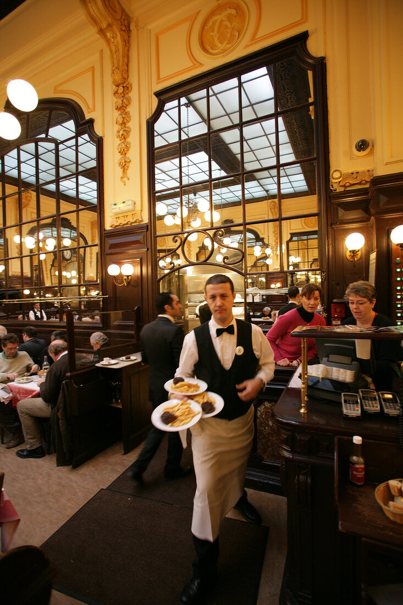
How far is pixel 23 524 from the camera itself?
2406mm

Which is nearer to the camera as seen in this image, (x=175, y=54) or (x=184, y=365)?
(x=184, y=365)

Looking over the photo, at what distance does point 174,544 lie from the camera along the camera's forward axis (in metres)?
2.17

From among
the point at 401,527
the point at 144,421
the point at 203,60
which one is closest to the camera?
the point at 401,527

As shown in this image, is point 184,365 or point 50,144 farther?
point 50,144

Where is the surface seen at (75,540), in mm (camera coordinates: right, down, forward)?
(-1010, 1908, 2234)

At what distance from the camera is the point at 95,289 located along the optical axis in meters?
7.45

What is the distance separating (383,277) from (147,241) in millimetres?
3698

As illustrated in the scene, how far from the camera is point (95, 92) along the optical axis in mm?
5602

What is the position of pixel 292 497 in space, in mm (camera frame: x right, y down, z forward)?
(518, 1107, 1581)

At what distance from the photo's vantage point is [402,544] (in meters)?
0.99

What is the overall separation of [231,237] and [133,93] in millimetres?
8468

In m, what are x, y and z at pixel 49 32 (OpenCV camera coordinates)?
(-3.21, -5.70, 5.89)

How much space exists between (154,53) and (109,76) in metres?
1.02

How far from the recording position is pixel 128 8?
5.11 metres

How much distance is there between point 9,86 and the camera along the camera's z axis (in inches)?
101

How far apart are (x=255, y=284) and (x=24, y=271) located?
815 cm

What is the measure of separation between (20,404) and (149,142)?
471 centimetres

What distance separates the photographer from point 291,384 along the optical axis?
206 centimetres

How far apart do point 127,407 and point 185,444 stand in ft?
5.97

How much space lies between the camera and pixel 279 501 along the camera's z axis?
8.68 ft

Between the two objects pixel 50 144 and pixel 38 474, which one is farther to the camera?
pixel 50 144

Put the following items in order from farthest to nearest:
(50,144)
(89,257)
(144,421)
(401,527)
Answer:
(89,257)
(50,144)
(144,421)
(401,527)
